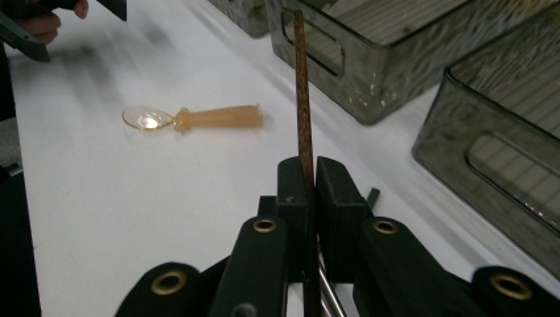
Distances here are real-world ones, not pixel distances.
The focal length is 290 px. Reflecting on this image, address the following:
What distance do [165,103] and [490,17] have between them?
0.977 feet

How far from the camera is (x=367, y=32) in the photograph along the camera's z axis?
316 millimetres

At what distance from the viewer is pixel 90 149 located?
268mm

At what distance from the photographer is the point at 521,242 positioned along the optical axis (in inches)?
6.66

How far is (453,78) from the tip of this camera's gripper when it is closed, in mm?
105

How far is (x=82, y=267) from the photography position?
20.1cm

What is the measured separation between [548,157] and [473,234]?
0.230 ft

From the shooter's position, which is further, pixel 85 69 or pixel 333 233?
pixel 85 69

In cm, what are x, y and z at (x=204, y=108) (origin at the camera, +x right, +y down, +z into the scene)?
(-7.4, -4.8, 28.0)

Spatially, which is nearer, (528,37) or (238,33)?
(528,37)

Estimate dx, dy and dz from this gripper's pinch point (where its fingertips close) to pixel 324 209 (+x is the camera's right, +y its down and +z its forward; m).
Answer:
(0.004, 0.008, -0.030)

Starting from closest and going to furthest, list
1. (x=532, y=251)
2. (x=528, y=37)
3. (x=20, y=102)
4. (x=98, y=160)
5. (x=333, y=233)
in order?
1. (x=333, y=233)
2. (x=532, y=251)
3. (x=528, y=37)
4. (x=98, y=160)
5. (x=20, y=102)

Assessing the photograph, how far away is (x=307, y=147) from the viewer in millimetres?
104

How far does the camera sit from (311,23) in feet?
0.740

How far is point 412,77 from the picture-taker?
22.1cm

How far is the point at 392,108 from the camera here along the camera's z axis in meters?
0.239

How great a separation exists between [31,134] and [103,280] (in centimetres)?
19.8

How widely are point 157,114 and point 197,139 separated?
5.7 cm

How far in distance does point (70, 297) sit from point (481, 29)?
0.367m

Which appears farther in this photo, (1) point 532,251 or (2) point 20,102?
(2) point 20,102

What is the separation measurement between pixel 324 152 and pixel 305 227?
161 millimetres

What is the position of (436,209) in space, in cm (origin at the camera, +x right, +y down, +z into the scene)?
(10.6, 3.4, 19.3)

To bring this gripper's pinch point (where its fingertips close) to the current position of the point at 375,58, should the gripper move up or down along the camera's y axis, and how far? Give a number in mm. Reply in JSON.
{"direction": "up", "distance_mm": 72}

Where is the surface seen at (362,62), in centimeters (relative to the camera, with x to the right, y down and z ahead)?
(5.7, -6.7, 19.9)

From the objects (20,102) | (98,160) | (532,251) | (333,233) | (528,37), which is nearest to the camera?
(333,233)

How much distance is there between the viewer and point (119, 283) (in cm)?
19.1

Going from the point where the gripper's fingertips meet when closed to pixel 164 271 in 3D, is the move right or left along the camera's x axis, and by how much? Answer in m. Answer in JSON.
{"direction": "left", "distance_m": 0.032}
